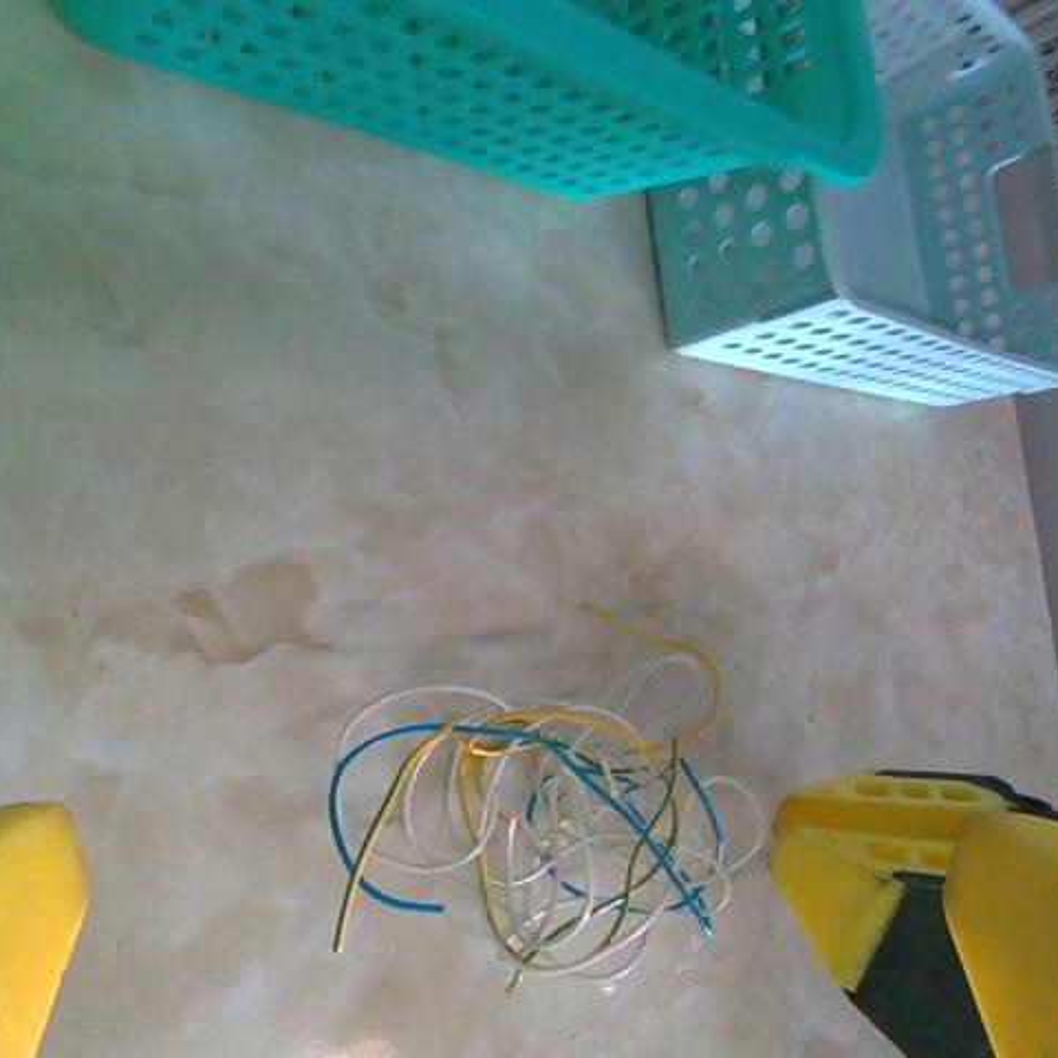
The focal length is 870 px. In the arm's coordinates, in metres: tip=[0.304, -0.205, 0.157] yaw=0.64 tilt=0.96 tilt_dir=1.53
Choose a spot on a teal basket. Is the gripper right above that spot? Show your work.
Teal basket: at (783, 78)
Where the gripper would land: (92, 792)
Error right in the picture ≈ 0.166 m
Error up in the picture ≈ 0.233 m
Picture right, in the arm's axes = (cos(yaw), sin(yaw)) = (cos(0.64), sin(0.64)) = (0.802, 0.597)
Picture up, in the arm's axes = (-sin(yaw), cos(yaw)) = (-0.597, 0.802)
Move = error right · picture right + error up · picture up = 0.166 · (0.802, 0.597) + 0.233 · (-0.597, 0.802) = (-0.006, 0.286) m
Goal = tip + move = (0.304, -0.205) + (-0.006, 0.286) = (0.298, 0.081) m
Length of the move = √((-0.006)² + 0.286²) = 0.286 m
Lined up (within 0.02 m)? 0.286 ≥ 0.02, so no
